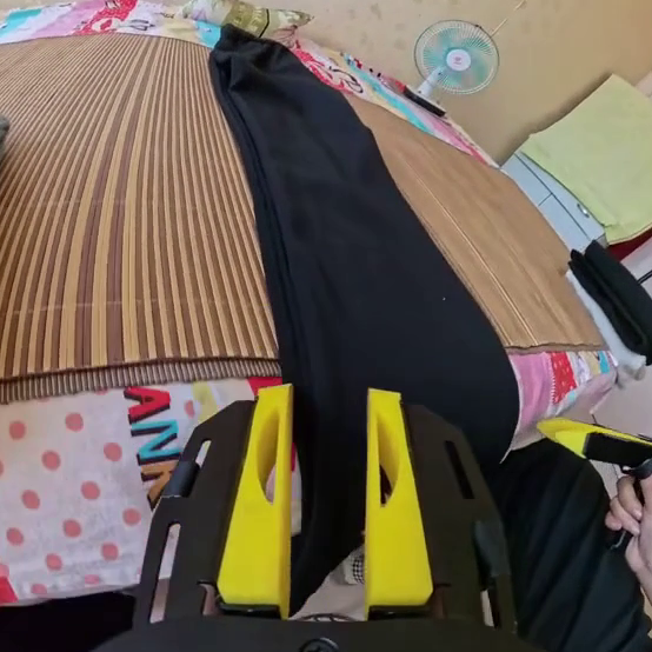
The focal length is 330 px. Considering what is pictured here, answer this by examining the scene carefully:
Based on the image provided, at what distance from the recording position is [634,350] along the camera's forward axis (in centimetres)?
66.6

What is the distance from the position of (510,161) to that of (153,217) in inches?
108.74

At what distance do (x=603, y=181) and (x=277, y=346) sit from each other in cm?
255.5

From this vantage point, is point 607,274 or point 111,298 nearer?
point 111,298

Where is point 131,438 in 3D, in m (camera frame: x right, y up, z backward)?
(-0.105, -0.055, -0.153)

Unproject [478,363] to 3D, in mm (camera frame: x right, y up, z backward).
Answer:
(152, -32, -310)

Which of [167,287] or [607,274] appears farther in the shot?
[607,274]

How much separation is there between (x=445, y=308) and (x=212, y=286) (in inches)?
9.20

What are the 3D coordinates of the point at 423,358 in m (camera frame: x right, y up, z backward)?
(0.084, -0.026, -0.280)

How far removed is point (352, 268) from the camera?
0.312 meters

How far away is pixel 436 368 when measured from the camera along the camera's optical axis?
280 millimetres

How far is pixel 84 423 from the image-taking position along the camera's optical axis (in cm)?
14.5

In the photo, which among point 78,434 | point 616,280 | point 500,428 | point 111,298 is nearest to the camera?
point 78,434

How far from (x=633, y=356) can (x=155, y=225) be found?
3.497 ft

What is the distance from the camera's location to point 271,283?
10.22 inches

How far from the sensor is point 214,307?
22.4 centimetres

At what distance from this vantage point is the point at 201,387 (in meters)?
0.186

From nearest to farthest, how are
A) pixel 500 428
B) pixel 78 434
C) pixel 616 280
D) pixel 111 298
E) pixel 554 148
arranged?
1. pixel 78 434
2. pixel 111 298
3. pixel 500 428
4. pixel 616 280
5. pixel 554 148

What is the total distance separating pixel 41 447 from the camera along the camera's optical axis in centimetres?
12.7

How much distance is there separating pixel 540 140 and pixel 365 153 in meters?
2.381

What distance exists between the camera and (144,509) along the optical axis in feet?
0.469

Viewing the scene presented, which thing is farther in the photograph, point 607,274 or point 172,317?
point 607,274

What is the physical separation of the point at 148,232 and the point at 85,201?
71 millimetres
